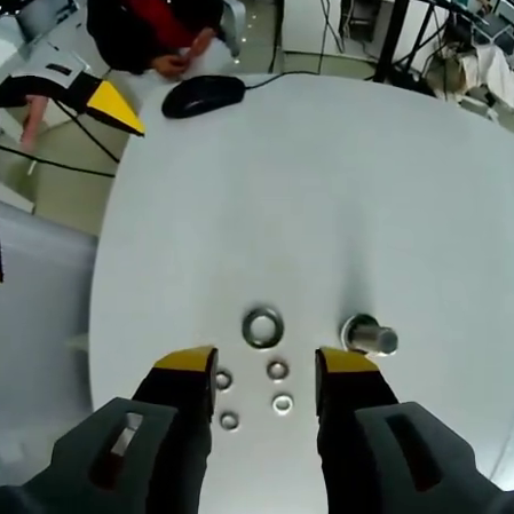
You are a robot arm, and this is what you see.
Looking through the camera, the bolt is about 5.4 inches away.
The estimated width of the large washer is 1.4 inches.
